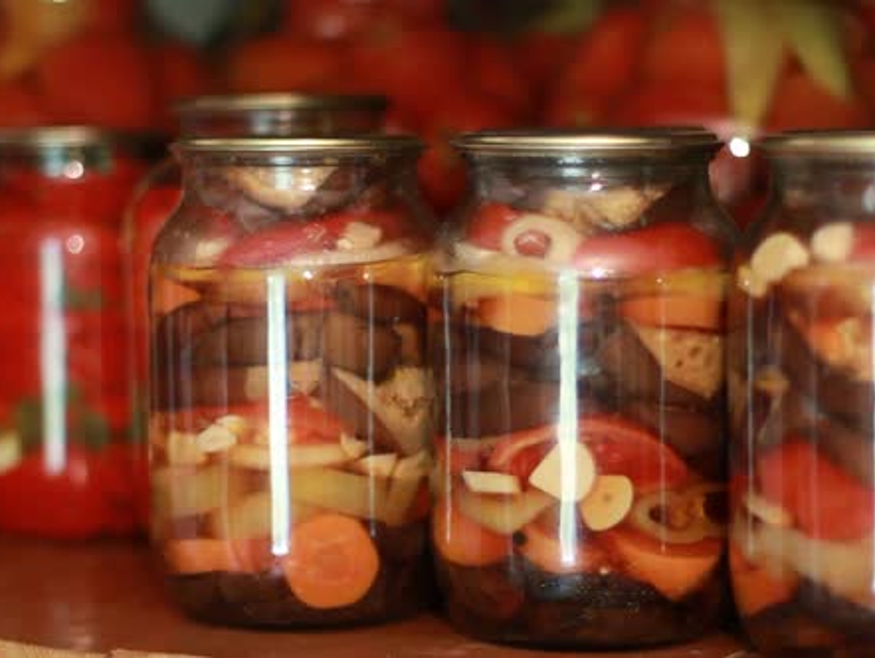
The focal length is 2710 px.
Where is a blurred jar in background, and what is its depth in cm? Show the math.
Position in the image: (169, 185)
Edges: (133, 438), (295, 94)
Span in the image = √((295 − 133)² + (438 − 94)²) = 380 px
Physical span ≈ 14.9 cm
Distance from the camera = focal length × physical span / span in the image = 2710 × 14.9 / 380 = 106.3 cm
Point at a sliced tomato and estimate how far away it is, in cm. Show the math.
Position in the image: (604, 448)
Edges: (499, 444), (683, 462)
Span in the image = √((683 − 499)² + (462 − 444)²) = 185 px
Physical span ≈ 6.2 cm
Distance from the camera = focal length × physical span / span in the image = 2710 × 6.2 / 185 = 90.8 cm
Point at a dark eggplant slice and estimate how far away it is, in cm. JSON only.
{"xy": [866, 393], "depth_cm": 87.0}
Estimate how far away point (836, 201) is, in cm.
88.3
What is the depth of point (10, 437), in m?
1.115
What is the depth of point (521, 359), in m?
0.920
